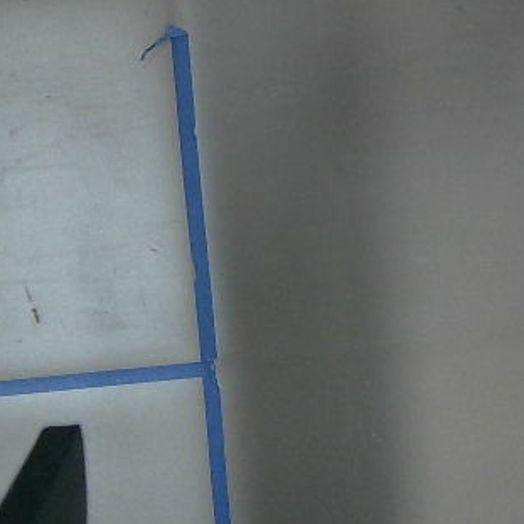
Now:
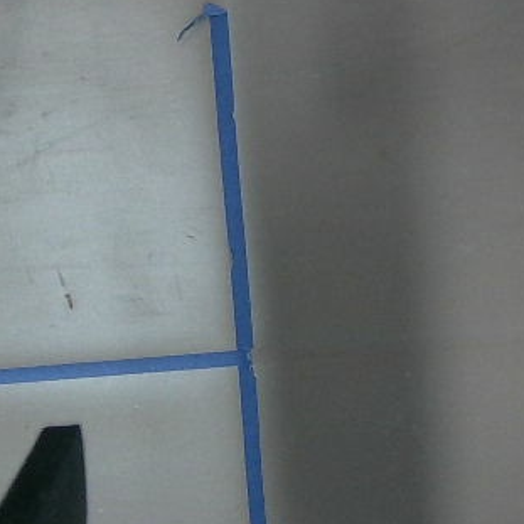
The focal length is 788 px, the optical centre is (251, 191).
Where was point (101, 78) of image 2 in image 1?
[67, 97]
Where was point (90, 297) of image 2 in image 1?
[56, 311]
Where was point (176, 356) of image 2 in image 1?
[141, 368]
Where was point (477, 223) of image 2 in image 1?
[430, 234]
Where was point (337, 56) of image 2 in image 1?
[293, 75]
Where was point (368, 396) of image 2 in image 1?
[329, 405]
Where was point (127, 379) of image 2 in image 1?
[93, 393]
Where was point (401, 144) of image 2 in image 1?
[356, 158]
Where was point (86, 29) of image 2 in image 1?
[52, 50]
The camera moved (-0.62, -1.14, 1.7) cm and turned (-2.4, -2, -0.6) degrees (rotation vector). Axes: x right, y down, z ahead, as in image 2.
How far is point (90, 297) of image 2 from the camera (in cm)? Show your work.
In image 1: (56, 311)
Lens distortion: small
With the camera's turn undone = (56, 311) rotated by (2.4, 2, 0.6) degrees = (85, 275)
Disparity in y = 275 - 297 = -22 px
Pixels from centre = 275 - 191 = 84 px
Depth = (focal length · move down - pixels from centre · move ahead) / disparity = (788 · (-1.14) - 84 · 1.7) / (-22) = (-898.32 - 142.8) / (-22) = -1041.12 / (-22) = 47.3 cm
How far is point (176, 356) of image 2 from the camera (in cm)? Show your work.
In image 1: (141, 368)
Lens distortion: small
With the camera's turn undone = (141, 368) rotated by (2.4, 2, 0.6) degrees = (168, 332)
Disparity in y = 332 - 356 = -24 px
Pixels from centre = 332 - 191 = 141 px
Depth = (focal length · move down - pixels from centre · move ahead) / disparity = (788 · (-1.14) - 141 · 1.7) / (-24) = (-898.32 - 239.7) / (-24) = -1138.02 / (-24) = 47.4 cm
